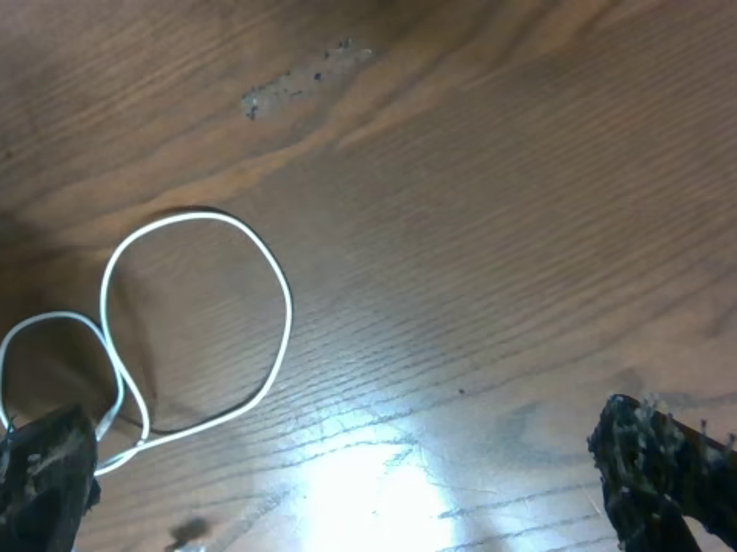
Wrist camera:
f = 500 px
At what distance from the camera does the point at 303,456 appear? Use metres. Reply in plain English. The point at 303,456 lies at roughly 0.310 metres from the camera.
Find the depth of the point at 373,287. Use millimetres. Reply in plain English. The point at 373,287 lies at roughly 296 millimetres from the camera.
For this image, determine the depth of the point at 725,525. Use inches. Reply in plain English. Measured from the camera, the point at 725,525 is 2.7 inches away.
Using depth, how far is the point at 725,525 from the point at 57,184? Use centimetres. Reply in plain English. The estimated distance from the point at 57,184 to the point at 725,525 is 35.0 centimetres.
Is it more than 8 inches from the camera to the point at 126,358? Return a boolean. true
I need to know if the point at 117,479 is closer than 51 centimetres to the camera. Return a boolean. true
